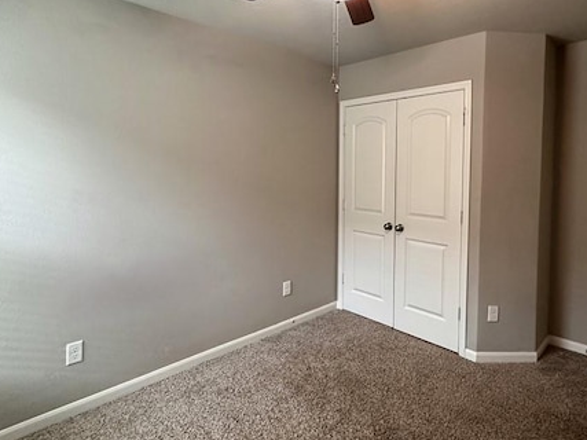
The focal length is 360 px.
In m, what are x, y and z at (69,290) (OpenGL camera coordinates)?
(-1.21, -0.37, -2.26)

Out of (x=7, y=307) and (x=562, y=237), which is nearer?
(x=7, y=307)

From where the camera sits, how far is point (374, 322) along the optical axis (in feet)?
10.9

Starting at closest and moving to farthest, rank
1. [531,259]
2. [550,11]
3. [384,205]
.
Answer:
1. [550,11]
2. [531,259]
3. [384,205]

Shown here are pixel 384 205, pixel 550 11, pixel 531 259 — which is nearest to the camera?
pixel 550 11

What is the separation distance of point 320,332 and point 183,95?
2148 mm

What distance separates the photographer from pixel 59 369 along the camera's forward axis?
2.29 metres

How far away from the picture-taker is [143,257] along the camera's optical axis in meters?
2.50

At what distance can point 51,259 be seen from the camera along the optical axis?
219 centimetres

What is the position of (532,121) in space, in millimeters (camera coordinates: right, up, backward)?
(1708, 698, -2316)

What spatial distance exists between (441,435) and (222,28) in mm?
2872

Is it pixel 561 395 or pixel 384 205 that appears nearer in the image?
pixel 561 395

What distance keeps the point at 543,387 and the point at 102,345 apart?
2728mm

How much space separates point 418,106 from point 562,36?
1117mm

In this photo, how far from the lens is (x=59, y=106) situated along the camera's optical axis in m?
2.10

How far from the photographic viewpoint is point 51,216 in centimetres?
216

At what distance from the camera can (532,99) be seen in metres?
2.30

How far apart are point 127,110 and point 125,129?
0.12m

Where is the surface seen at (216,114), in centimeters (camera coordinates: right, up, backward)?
(-53, 78, -267)

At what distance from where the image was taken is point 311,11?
7.07 feet

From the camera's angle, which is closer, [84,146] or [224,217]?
[84,146]

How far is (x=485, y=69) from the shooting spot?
2.32 meters

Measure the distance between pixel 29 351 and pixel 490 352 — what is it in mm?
2826
